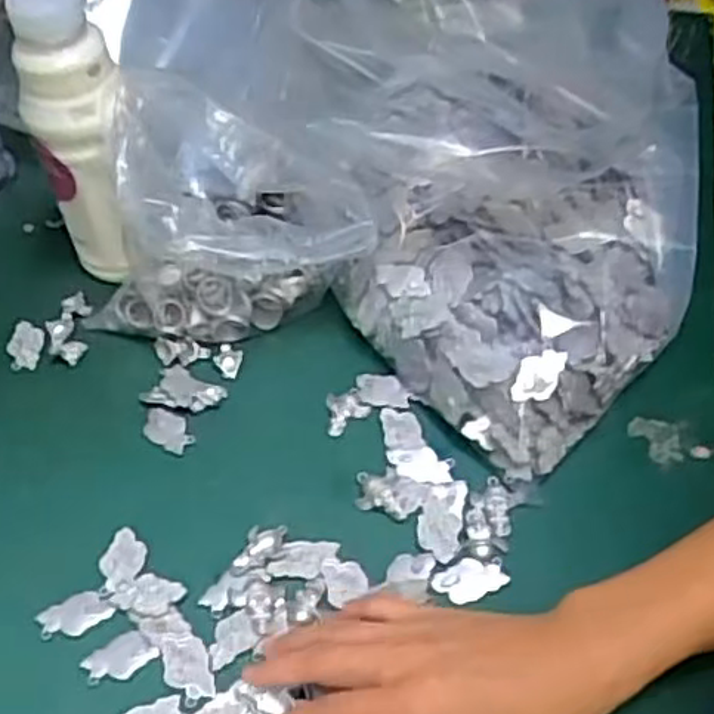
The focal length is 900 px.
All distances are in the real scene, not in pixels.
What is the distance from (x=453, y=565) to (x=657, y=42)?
350mm

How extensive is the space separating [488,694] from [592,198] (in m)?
0.343

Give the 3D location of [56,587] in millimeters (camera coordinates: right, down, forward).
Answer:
(-161, 124, 478)

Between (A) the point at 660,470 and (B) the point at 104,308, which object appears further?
(B) the point at 104,308

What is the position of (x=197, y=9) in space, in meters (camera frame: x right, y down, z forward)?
(-0.126, -0.273, 0.717)

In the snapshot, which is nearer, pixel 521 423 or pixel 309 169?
pixel 521 423

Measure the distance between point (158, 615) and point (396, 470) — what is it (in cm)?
15.3

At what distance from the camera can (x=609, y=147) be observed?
0.580m

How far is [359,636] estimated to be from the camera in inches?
15.99

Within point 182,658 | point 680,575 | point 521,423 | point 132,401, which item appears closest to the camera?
point 680,575

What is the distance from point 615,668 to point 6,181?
22.86 inches

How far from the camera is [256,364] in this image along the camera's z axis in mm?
573

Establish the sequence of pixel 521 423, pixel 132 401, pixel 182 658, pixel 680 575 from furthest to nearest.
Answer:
pixel 132 401 > pixel 521 423 > pixel 182 658 > pixel 680 575

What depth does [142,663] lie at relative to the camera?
44.4cm

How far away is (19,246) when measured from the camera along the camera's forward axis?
25.80 inches

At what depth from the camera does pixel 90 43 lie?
0.518m

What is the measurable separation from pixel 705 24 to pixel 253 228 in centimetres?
49.8

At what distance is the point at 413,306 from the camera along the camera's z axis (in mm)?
541

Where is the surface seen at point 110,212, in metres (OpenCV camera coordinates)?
(-0.156, -0.091, 0.570)

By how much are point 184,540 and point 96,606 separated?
5.6 centimetres

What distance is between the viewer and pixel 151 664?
1.454ft

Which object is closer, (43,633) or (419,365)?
(43,633)

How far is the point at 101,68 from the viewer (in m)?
0.520
